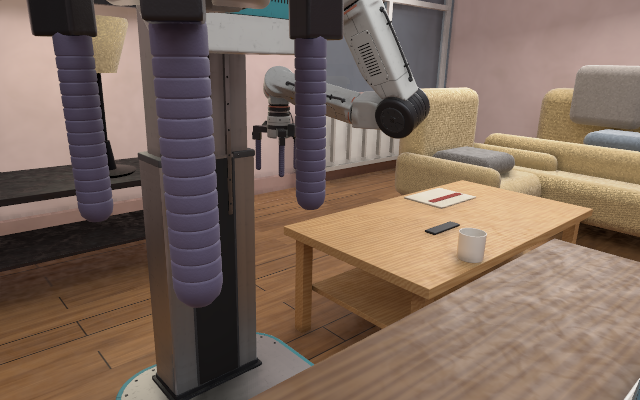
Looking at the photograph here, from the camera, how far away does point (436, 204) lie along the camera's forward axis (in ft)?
7.138

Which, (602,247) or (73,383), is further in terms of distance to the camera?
(602,247)

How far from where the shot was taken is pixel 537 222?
1989 mm

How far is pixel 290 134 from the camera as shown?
1342 mm

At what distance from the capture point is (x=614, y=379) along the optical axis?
0.531 meters

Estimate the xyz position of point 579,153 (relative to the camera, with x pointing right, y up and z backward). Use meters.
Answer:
(1.753, 0.314, -3.157)

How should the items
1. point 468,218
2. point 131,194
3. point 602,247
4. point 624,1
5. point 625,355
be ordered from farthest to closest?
point 624,1 → point 131,194 → point 602,247 → point 468,218 → point 625,355

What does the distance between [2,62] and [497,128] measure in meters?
4.406

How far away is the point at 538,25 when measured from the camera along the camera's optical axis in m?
4.539

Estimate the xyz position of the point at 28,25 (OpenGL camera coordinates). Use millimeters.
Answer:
(-1674, 1002, -2684)

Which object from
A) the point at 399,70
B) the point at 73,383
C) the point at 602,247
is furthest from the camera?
the point at 602,247

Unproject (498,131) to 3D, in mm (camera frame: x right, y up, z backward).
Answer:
(1919, 737, -5025)

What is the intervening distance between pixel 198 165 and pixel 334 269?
2.463 meters

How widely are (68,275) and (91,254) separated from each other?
0.277m

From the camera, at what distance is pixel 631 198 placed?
9.039 ft

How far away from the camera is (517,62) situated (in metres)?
4.750

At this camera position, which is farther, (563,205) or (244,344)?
(563,205)

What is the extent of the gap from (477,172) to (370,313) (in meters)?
1.397

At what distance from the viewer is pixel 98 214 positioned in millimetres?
241

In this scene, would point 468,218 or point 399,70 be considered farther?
point 468,218

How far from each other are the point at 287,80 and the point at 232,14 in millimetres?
460

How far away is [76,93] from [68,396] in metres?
1.675

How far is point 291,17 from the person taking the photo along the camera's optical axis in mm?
239
